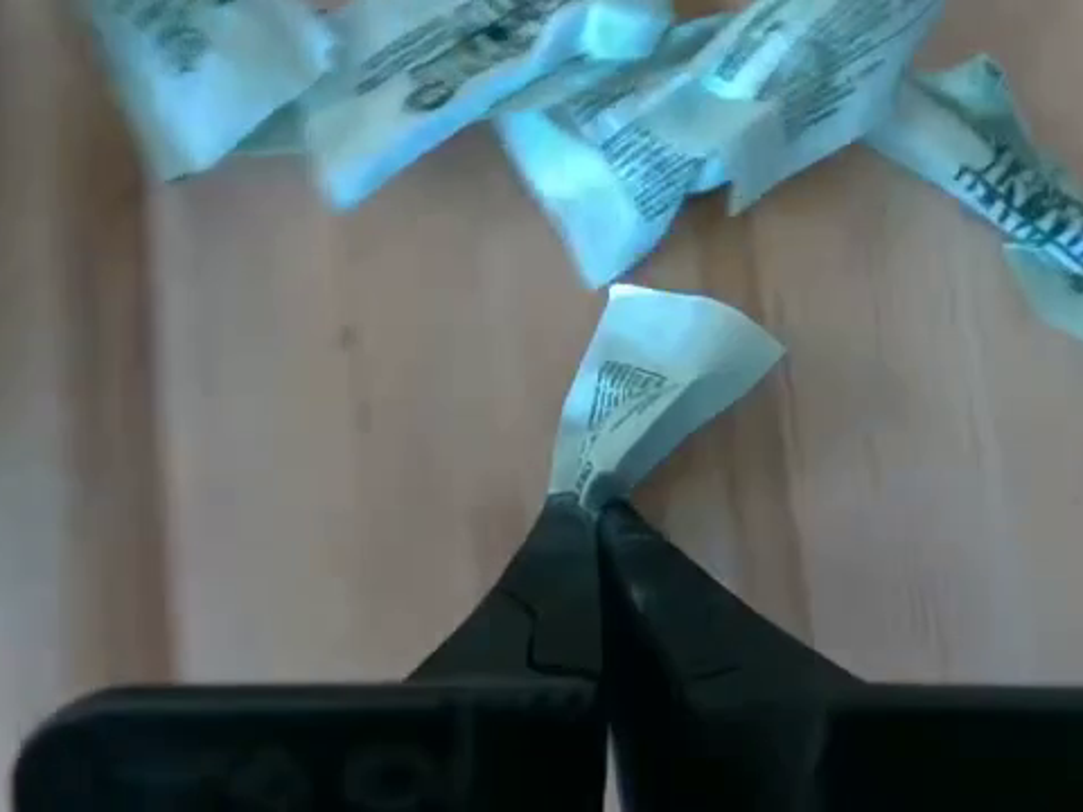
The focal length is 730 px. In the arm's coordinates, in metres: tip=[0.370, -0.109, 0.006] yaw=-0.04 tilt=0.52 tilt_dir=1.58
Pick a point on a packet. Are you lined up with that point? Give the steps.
Packet: pixel (599, 461)
Where the gripper would land: (596, 540)
Gap right in the image ≈ 0.001 m
Gap up in the image ≈ 0.011 m
Image right, in the arm's axes = (cos(yaw), sin(yaw)) = (cos(-0.04), sin(-0.04)) = (0.999, -0.040)
Image up, in the arm's axes = (-sin(yaw), cos(yaw)) = (0.040, 0.999)
Move = gap right · image right + gap up · image up = 0.001 · (0.999, -0.040) + 0.011 · (0.040, 0.999) = (0.001, 0.011) m
New position = tip + move = (0.370, -0.109) + (0.001, 0.011) = (0.371, -0.098) m
Length of the move = √(0.001² + 0.011²) = 0.011 m
Lined up (within 0.02 m)? 0.011 < 0.02, so yes
